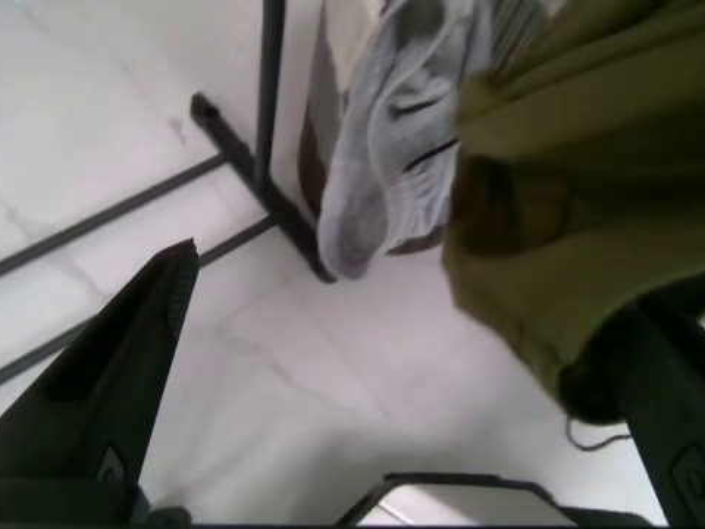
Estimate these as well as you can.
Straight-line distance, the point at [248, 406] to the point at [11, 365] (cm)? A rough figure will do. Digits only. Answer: 32
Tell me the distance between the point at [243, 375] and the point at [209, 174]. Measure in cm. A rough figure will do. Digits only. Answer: 34
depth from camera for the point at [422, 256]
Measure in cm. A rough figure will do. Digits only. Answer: 82
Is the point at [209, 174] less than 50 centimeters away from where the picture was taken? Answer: Nope.
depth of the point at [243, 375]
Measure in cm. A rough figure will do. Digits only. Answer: 68
